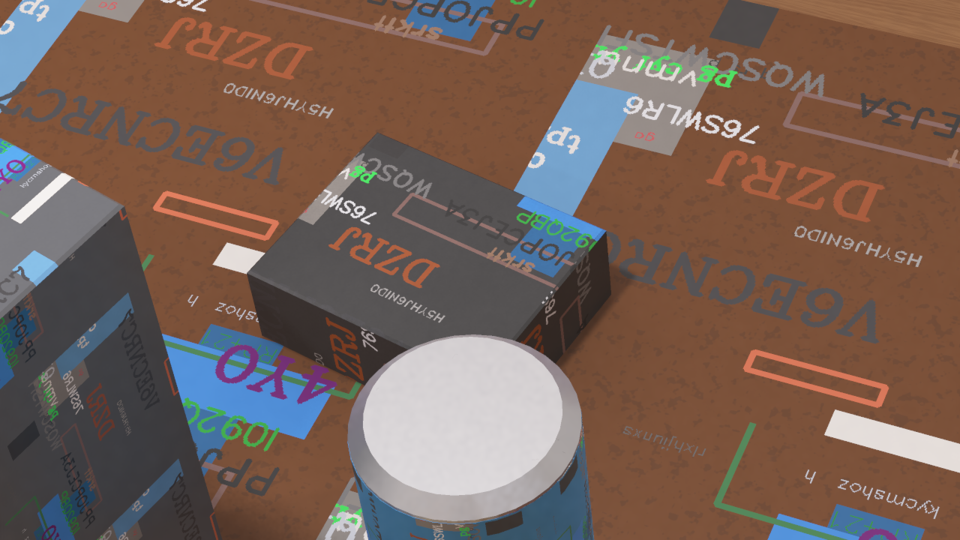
Guess how far the box at pixel column 425, row 265 is from the lens.
A: 72.3 centimeters
B: 132.6 centimeters
C: 39.5 centimeters
-> A
Does the point at column 868, row 15 appear deeper in the image than the point at column 565, row 228?
A: No
B: Yes
-> B
dist the point at column 142, row 400 to the box at pixel column 425, row 265?
A: 15.3 centimeters
B: 25.5 centimeters
-> A
Nearer to camera: the point at column 735, row 356, or the point at column 142, row 400?
A: the point at column 735, row 356
B: the point at column 142, row 400
-> B
